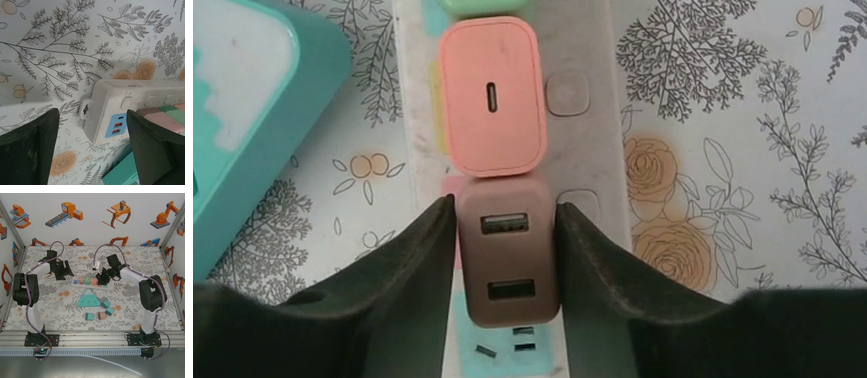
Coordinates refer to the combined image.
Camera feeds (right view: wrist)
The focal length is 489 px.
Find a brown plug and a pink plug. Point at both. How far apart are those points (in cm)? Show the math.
Brown plug: at (505, 250), depth ≈ 12.8 cm
Pink plug: at (493, 96), depth ≈ 13.0 cm
Gap across the image ≈ 4.1 cm
Depth gap = 13.0 - 12.8 = 0.2 cm
Straight-line distance = sqrt(gap across the image^2 + depth gap^2) = sqrt(4.1^2 + 0.2^2) = 4.1 cm
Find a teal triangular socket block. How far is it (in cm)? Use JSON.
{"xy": [212, 126], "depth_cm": 16.2}
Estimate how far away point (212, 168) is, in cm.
16.4
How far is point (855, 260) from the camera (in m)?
0.203
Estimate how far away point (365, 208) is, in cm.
20.7
